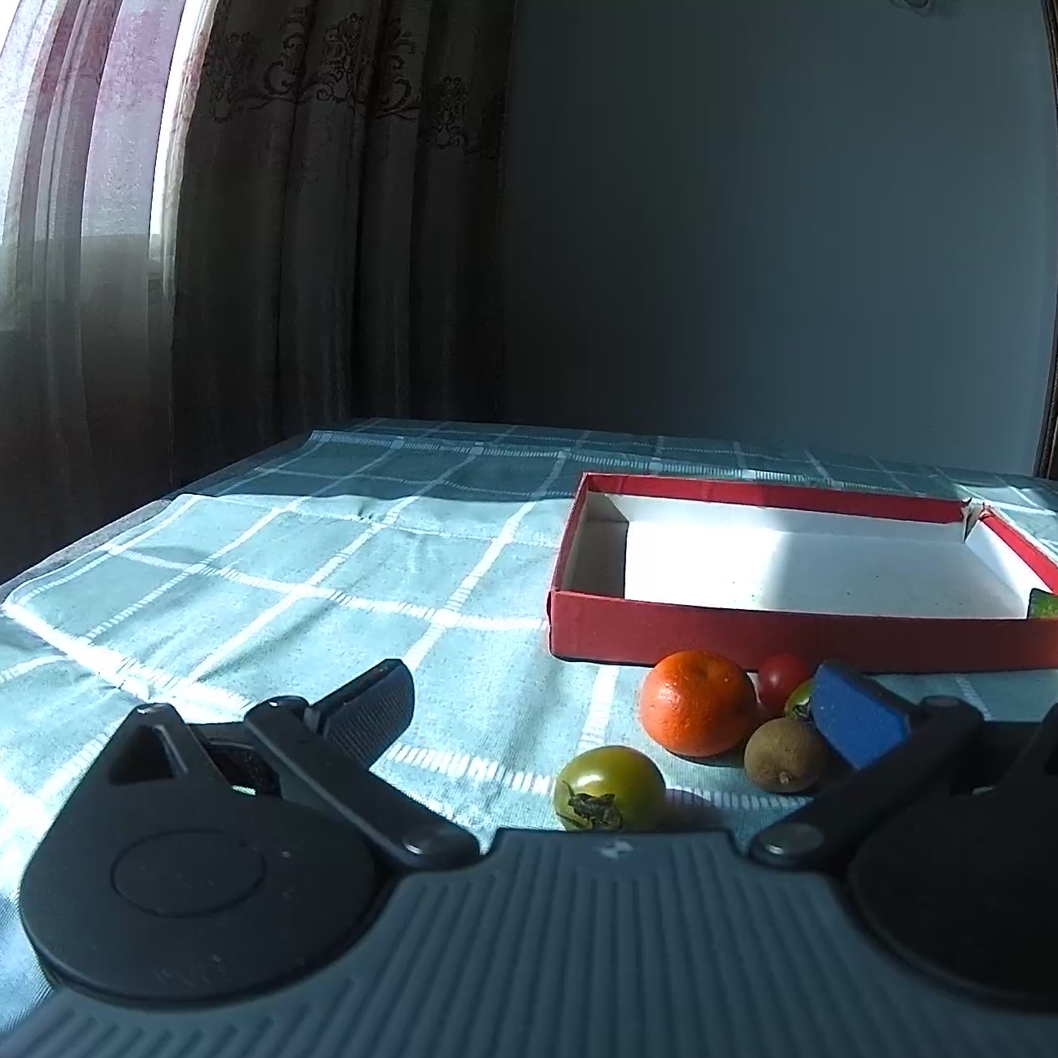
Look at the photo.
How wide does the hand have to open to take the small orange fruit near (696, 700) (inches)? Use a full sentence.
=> The true width of the small orange fruit near (696, 700) is 1.8 in.
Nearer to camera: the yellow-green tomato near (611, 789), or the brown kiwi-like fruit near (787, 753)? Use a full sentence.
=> Looking at the yellow-green tomato near (611, 789) and the brown kiwi-like fruit near (787, 753), what sits nearer the lens is the yellow-green tomato.
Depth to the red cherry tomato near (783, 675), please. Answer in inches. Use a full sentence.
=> The camera is separated from the red cherry tomato near (783, 675) by 9.5 in.
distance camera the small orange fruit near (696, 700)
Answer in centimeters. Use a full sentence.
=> Seen from the camera, the small orange fruit near (696, 700) lies at a depth of 21.3 cm.
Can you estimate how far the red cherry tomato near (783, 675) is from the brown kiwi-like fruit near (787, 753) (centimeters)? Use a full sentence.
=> Going straight from the brown kiwi-like fruit near (787, 753) to the red cherry tomato near (783, 675) covers 5.2 cm.
